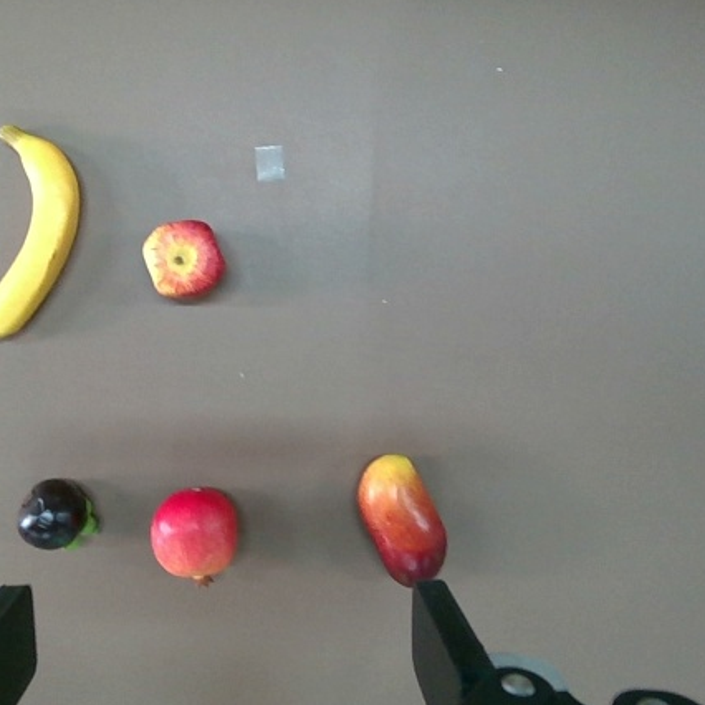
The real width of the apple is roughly 6.1 cm.
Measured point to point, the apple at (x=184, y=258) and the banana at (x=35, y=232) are 13.9 cm apart.
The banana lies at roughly 55.3 cm from the camera.
